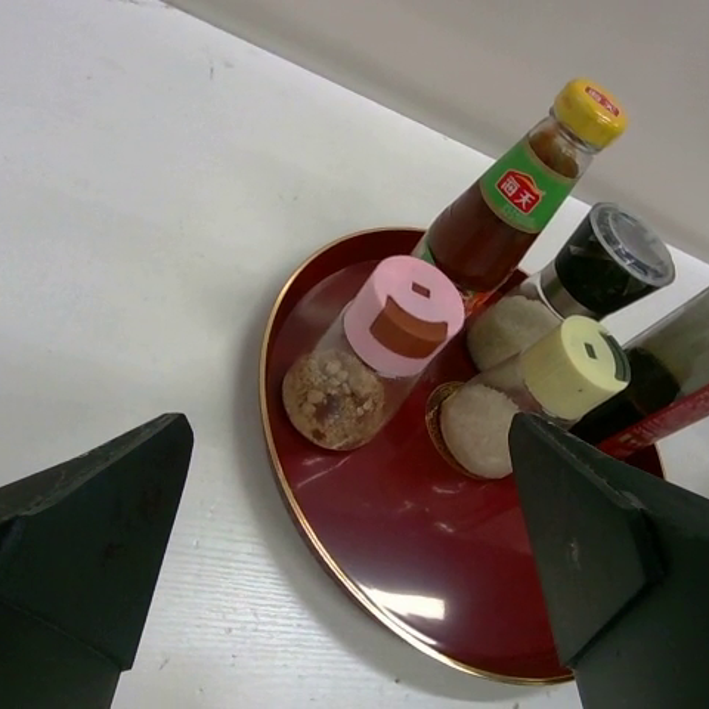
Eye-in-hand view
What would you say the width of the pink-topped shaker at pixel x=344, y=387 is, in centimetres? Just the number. 4.9
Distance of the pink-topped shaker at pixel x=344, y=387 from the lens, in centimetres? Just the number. 28.3
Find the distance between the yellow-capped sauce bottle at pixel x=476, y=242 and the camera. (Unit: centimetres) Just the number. 29.8
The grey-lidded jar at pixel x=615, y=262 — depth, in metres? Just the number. 0.312
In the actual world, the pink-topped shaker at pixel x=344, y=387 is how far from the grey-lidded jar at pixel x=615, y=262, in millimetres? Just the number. 163
